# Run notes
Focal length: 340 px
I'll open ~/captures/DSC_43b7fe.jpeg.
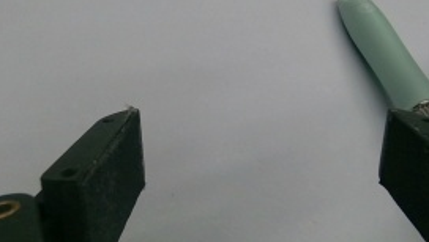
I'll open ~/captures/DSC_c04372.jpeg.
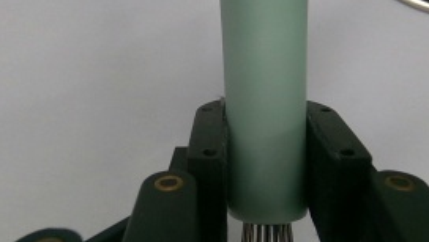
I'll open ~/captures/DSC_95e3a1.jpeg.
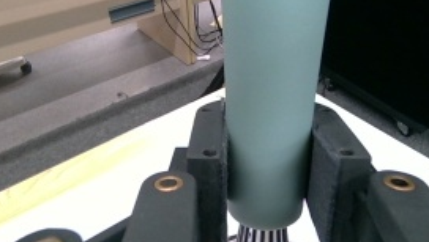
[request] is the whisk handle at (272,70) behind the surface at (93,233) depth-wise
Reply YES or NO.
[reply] NO
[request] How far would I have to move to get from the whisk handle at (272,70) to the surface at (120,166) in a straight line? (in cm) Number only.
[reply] 45.6
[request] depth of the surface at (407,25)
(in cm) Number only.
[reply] 108.5
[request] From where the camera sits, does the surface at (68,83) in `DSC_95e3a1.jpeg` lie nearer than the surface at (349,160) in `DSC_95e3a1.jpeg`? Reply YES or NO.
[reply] NO
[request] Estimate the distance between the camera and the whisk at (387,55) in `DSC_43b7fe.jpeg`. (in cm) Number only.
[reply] 19.8
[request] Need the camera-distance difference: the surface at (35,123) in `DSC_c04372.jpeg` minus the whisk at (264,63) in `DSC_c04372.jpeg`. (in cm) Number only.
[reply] 7.9
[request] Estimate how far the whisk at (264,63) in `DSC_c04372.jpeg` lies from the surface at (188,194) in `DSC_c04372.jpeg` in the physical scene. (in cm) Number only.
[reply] 3.5
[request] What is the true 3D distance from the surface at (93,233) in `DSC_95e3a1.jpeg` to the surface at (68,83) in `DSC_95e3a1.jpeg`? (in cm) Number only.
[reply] 150.1
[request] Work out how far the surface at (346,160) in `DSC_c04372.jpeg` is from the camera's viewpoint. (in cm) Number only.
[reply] 7.4
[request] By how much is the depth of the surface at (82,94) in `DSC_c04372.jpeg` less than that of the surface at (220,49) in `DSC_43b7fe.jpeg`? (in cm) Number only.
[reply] 5.1
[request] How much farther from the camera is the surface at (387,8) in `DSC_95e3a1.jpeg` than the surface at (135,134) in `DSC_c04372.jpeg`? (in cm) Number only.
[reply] 95.9
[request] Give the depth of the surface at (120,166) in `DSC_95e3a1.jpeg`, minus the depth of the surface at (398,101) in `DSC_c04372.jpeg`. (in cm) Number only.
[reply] 32.5
